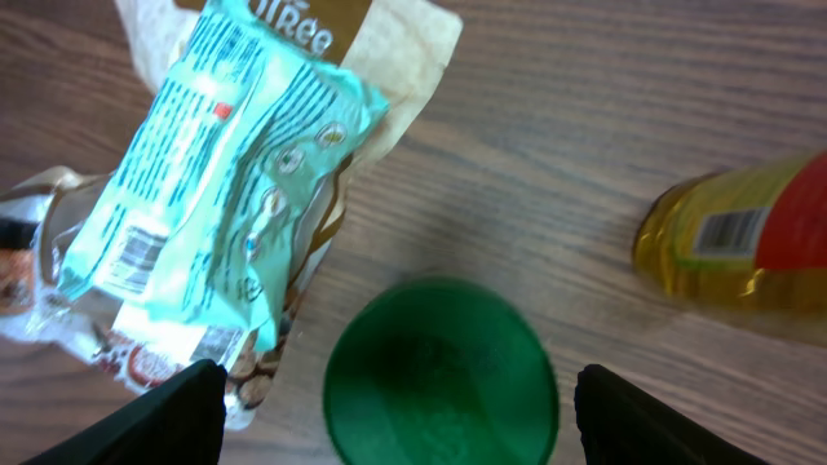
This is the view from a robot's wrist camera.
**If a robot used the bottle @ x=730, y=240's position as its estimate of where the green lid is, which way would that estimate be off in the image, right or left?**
right

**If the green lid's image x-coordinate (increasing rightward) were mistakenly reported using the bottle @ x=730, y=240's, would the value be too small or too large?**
too large

